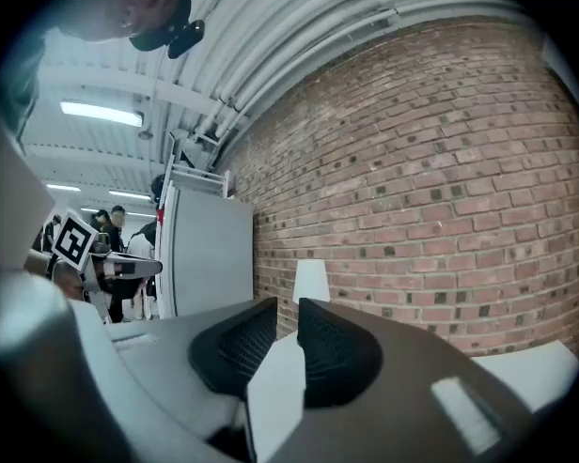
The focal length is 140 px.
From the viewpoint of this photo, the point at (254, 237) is 1.065 meters away.
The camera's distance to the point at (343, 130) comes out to 0.597 meters.
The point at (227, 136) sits 1.603 meters from the camera.
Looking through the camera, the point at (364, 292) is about 0.505 meters away.
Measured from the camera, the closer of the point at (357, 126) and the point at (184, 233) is the point at (357, 126).
